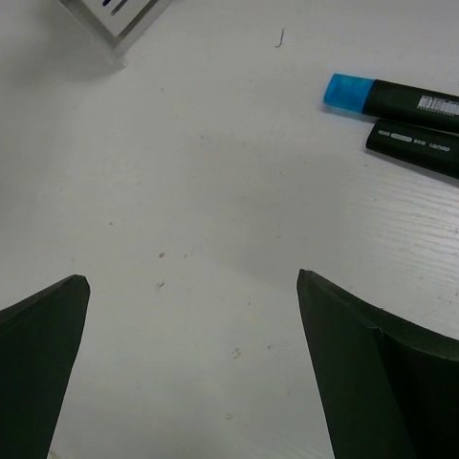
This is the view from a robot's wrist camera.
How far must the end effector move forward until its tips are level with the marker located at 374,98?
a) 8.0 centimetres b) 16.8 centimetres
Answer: b
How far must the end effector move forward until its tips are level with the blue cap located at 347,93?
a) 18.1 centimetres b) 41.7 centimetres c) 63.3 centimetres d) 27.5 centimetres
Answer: a
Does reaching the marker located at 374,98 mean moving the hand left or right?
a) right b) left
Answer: a
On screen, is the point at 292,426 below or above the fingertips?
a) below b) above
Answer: a
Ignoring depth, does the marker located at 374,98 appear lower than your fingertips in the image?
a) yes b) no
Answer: b
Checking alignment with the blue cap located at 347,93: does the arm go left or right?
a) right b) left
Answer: a
